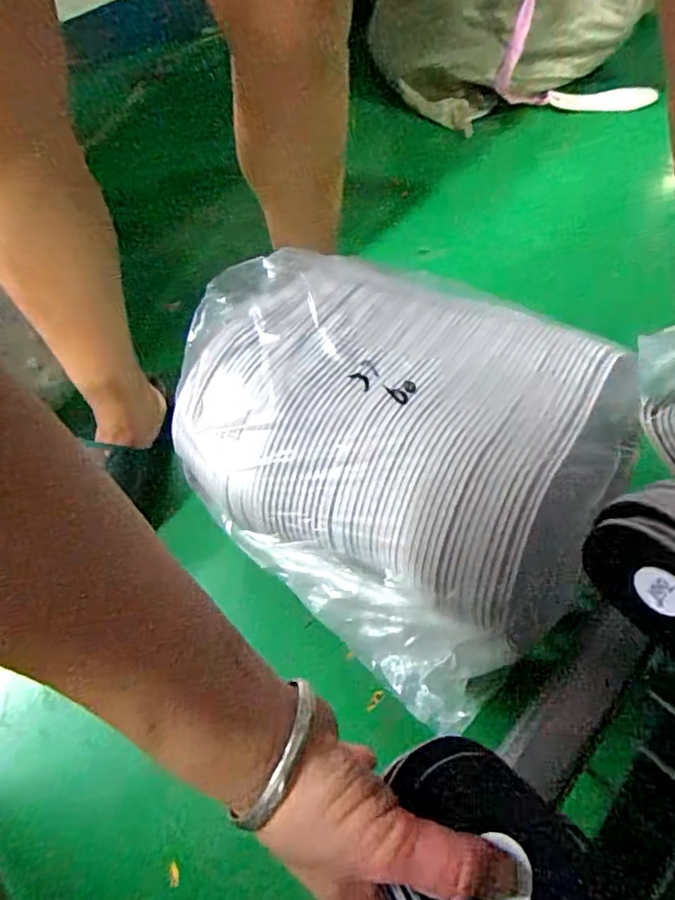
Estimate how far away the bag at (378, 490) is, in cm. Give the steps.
Edges: (194, 317), (622, 490)
Actual span ≈ 33.3 cm
Span in the image = √((622 − 194)² + (490 − 317)²) = 462 px
Focal length ≈ 540 px
Depth = focal length × actual span / span in the image = 540 × 33.3 / 462 = 38.9 cm
